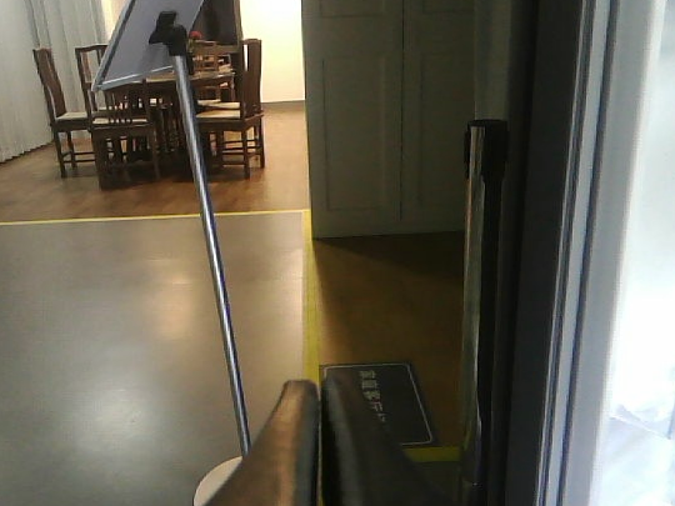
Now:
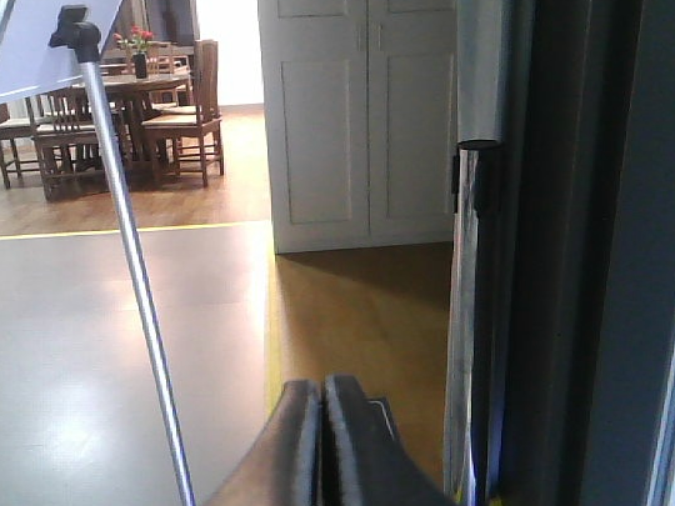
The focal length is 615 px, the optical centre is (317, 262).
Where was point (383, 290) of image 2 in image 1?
[412, 271]
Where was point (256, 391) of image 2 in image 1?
[295, 353]
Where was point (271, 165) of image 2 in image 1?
[311, 155]
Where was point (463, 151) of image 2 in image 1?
[473, 128]
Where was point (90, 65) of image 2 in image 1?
[179, 58]
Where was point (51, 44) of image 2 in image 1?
[150, 41]
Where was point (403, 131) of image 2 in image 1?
[434, 125]
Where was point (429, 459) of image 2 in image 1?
[447, 409]
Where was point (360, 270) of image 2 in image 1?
[391, 253]
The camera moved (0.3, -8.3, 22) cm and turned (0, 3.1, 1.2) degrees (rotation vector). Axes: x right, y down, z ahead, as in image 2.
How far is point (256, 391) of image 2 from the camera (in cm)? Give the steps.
Same point in image 1: (295, 353)
Lens distortion: small
Without the rotation = (295, 353) rotated by (0, -3.1, -1.2) degrees = (264, 354)
Shift in y = 354 - 391 = -37 px
Pixels from centre = 354 - 262 = 92 px
Depth = (focal length * move down - pixels from centre * move ahead) / shift = (615 * (-8.3) - 92 * 22) / (-37) = (-5104.5 - 2024) / (-37) = -7128.5 / (-37) = 192.7 cm
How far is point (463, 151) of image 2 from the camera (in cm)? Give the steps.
Same point in image 1: (473, 128)
Lens distortion: small
Without the rotation = (473, 128) rotated by (0, -3.1, -1.2) degrees = (435, 127)
Shift in x = 435 - 463 = -28 px
Pixels from centre = 435 - 317 = 118 px
Depth = (focal length * move right - pixels from centre * move ahead) / shift = (615 * 0.3 - 118 * 22) / (-28) = (184.5 - 2596) / (-28) = -2411.5 / (-28) = 86.1 cm
